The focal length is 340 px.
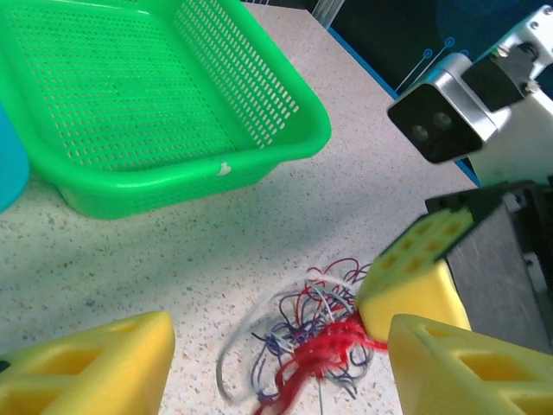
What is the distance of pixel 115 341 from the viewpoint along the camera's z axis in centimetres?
7.3

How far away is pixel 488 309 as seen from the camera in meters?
0.120

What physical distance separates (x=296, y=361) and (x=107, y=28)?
1.471ft

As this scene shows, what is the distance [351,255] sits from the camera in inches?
14.84

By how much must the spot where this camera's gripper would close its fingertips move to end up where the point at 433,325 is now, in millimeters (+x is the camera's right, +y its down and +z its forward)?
(37, -5, -12)

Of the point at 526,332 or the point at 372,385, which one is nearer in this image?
the point at 526,332

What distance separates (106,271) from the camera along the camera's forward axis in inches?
9.96

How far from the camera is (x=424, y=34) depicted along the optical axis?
26.13 inches

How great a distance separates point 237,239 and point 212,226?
0.027 m

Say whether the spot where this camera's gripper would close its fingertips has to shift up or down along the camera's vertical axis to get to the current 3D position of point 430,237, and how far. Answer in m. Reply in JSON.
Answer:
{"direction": "up", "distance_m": 0.021}

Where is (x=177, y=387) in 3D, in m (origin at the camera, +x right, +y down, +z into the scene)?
(-0.068, 0.125, 0.230)

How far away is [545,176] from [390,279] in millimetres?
87

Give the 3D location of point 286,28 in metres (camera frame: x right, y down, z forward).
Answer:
(0.020, -0.351, 0.657)

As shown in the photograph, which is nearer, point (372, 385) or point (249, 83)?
point (372, 385)

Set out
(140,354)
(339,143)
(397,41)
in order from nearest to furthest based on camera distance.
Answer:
(140,354) → (339,143) → (397,41)

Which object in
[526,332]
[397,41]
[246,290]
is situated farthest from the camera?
[397,41]

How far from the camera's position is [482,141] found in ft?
0.478

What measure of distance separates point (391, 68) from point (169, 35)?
0.489 m

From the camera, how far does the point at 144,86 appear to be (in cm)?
38.0

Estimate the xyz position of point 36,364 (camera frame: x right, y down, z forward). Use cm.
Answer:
(-4.7, 3.1, 6.5)

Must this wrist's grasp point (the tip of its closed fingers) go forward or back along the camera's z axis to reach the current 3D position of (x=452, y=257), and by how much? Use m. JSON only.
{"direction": "forward", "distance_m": 0.027}

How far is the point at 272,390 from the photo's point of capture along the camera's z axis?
10.12 inches

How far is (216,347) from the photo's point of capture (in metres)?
0.257

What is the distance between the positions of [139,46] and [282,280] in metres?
0.337

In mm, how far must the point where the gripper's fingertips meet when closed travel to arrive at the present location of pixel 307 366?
42

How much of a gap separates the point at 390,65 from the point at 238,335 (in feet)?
2.228

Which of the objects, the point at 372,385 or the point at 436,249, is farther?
the point at 372,385
